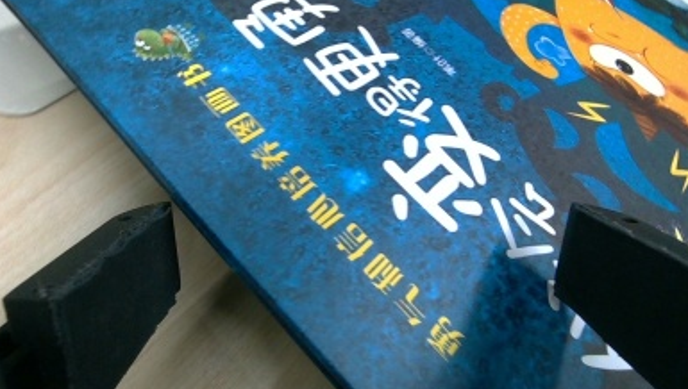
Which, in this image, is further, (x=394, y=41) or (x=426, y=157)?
(x=394, y=41)

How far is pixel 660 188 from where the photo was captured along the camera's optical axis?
125 mm

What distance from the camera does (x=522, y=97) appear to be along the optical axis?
5.12 inches

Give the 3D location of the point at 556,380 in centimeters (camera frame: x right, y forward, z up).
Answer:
(4.5, 8.3, -3.9)

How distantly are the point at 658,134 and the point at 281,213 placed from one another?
14.5 cm

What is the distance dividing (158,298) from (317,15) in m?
0.092

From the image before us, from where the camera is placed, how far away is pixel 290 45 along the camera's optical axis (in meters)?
0.107

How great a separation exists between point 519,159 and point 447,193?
1.13 inches

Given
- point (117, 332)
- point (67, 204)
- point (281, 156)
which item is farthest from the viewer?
point (67, 204)

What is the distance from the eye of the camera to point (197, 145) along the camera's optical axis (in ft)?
0.279

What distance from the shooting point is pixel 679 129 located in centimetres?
15.2

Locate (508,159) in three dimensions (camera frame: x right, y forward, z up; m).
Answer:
(0.046, 0.109, 0.010)

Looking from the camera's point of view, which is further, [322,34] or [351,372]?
[322,34]

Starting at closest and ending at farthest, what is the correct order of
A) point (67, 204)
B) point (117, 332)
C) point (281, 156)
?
point (117, 332) < point (281, 156) < point (67, 204)

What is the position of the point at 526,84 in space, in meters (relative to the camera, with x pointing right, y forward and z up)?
(0.063, 0.135, 0.038)

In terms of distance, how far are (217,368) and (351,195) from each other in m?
0.063

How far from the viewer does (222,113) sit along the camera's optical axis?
3.57 inches

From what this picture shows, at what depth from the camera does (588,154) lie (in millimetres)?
124

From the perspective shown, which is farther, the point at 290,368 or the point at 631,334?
the point at 290,368

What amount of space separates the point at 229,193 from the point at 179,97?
28mm

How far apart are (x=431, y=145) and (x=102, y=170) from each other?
0.101 meters

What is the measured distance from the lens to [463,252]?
0.299 feet

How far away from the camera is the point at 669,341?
0.215 feet
